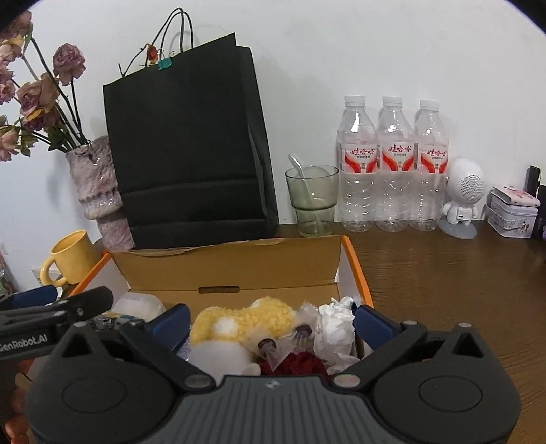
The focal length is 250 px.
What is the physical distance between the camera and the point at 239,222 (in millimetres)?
369

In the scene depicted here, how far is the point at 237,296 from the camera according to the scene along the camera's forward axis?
31.7 cm

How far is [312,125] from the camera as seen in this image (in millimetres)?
387

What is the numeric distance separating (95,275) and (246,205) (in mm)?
236

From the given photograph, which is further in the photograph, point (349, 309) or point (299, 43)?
point (299, 43)

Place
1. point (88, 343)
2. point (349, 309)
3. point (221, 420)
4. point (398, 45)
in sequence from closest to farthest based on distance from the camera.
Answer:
point (221, 420)
point (88, 343)
point (349, 309)
point (398, 45)

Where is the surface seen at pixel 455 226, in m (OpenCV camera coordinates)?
(0.330, -0.036, 0.373)

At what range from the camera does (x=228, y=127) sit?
0.298 m

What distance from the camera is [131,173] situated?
1.171 feet

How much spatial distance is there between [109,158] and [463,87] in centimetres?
65.2

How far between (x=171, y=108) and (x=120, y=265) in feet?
0.784

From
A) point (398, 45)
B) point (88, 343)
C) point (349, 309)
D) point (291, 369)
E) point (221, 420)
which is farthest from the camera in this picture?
point (398, 45)

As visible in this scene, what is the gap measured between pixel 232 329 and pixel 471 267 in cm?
34.4

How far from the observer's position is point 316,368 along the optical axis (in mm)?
172

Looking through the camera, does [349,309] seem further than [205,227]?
No

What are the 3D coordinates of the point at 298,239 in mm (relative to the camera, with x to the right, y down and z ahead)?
(27, -7, 283)

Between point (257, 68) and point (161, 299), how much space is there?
39.0 cm

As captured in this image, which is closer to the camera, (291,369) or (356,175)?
(291,369)

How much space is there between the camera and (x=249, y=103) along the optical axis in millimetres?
291

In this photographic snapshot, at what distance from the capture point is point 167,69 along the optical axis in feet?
0.894

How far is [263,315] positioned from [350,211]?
0.860ft

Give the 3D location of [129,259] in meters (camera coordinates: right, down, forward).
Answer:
(-0.204, 0.019, 0.319)

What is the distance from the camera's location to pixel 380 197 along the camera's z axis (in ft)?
1.252
